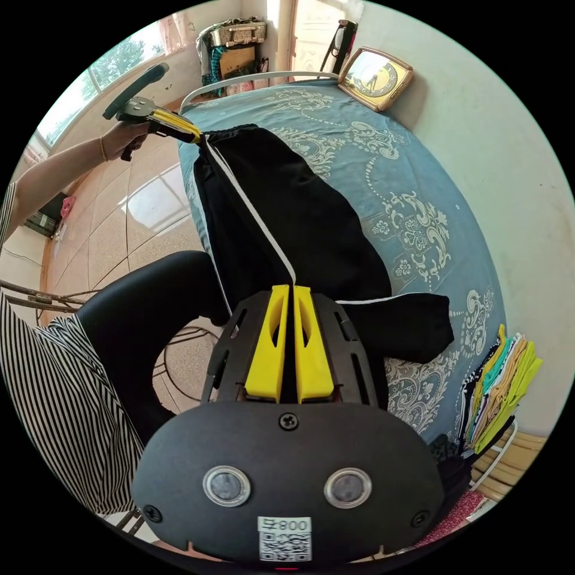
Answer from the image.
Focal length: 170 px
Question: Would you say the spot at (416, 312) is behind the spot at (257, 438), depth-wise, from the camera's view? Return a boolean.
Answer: True

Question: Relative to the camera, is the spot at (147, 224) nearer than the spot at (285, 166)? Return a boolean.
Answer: False

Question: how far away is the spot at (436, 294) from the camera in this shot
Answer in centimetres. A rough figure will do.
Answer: 30 centimeters.

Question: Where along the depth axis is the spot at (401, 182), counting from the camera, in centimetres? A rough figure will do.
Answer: 35 centimeters.

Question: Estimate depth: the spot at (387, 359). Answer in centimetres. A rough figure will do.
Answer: 29 centimeters.

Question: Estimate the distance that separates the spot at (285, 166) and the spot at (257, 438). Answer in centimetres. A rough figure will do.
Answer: 44 centimeters.

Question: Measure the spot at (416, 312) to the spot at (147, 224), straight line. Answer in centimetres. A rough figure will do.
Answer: 140 centimeters.

